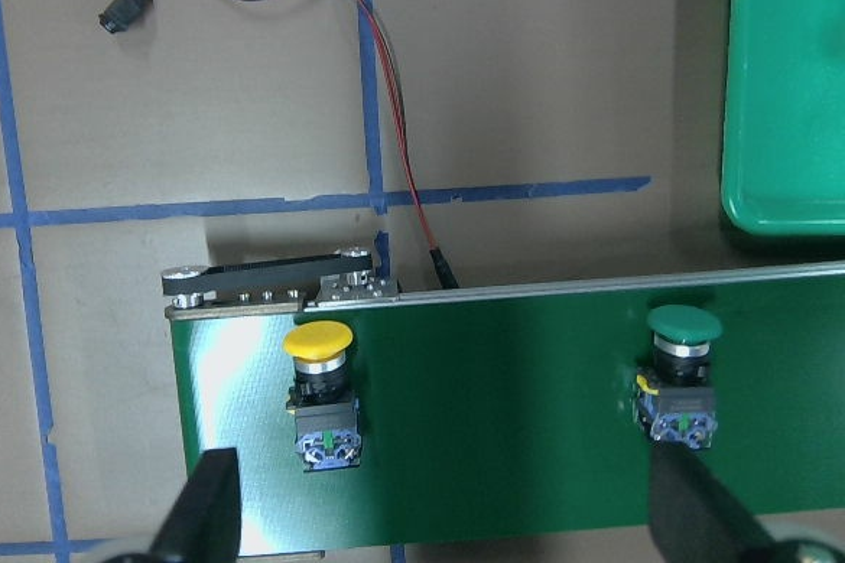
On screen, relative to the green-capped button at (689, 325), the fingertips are lower.
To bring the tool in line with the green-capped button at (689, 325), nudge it right.
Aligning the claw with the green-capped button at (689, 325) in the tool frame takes 15.7 cm to the right and 2.5 cm down.
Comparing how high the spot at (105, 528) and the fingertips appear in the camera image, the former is lower.
